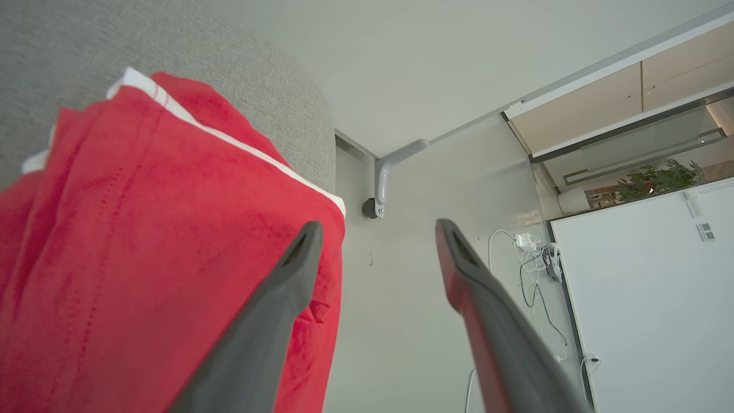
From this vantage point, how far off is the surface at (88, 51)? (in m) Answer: 0.159
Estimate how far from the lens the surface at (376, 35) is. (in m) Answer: 0.551
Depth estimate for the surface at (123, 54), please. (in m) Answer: 0.174
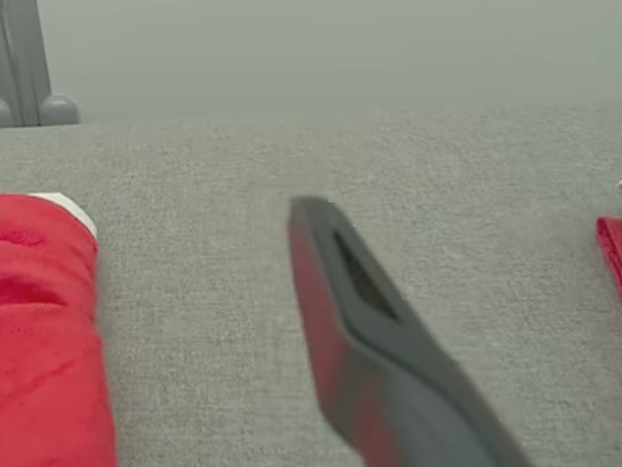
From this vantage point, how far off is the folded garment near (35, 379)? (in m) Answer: 0.241
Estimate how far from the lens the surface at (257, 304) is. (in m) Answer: 0.324
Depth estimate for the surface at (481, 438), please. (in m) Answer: 0.078
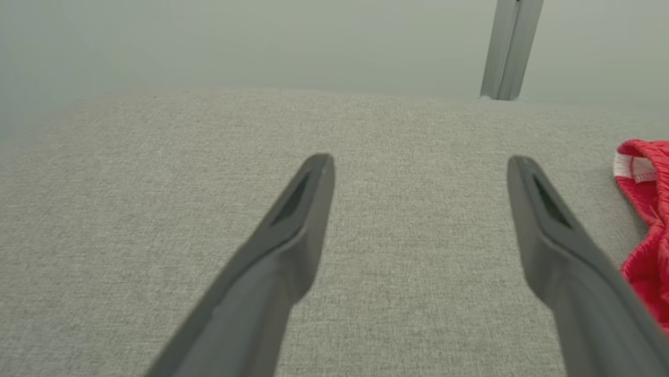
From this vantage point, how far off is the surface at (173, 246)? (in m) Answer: 0.278
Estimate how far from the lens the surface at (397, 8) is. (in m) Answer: 0.686
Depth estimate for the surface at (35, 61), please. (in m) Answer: 0.810
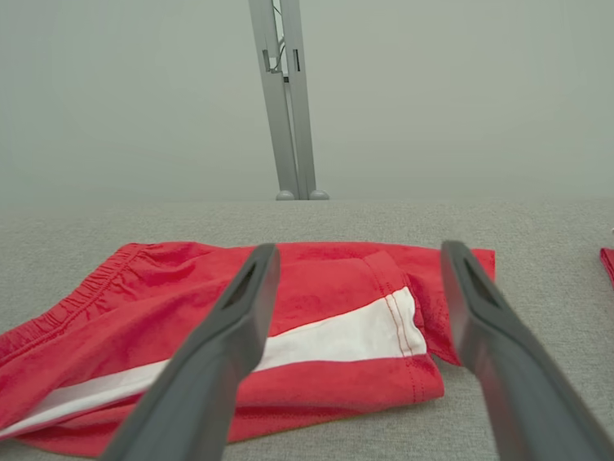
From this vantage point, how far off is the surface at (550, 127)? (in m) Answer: 0.665
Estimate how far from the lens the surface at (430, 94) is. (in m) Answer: 0.675
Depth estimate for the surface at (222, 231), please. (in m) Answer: 0.437
